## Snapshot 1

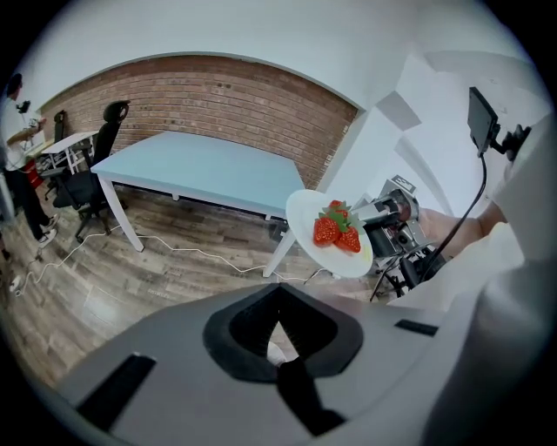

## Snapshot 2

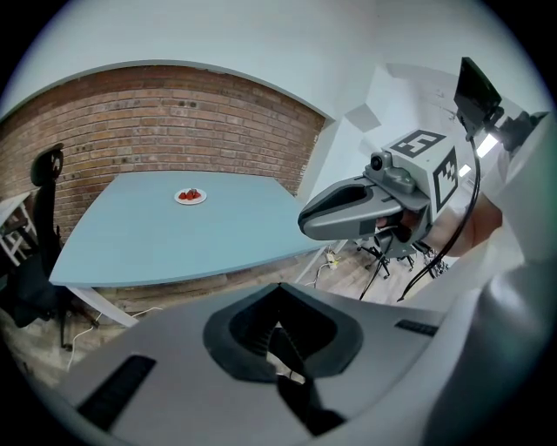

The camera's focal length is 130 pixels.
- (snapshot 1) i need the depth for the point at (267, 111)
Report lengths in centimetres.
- Approximately 85.6 cm
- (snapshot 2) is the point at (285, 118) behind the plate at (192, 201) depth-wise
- Yes
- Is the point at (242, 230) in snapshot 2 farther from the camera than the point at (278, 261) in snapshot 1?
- No
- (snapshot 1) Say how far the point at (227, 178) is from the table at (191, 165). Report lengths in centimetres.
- Approximately 20.0 cm
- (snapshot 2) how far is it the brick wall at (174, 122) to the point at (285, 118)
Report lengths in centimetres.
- Approximately 76.9 cm
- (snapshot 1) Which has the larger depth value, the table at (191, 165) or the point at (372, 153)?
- The point at (372, 153)
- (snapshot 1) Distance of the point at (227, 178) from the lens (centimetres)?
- Approximately 55.2 cm
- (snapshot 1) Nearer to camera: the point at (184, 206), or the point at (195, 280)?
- The point at (195, 280)
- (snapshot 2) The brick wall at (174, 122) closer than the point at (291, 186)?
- Yes
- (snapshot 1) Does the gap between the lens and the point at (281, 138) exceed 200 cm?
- No
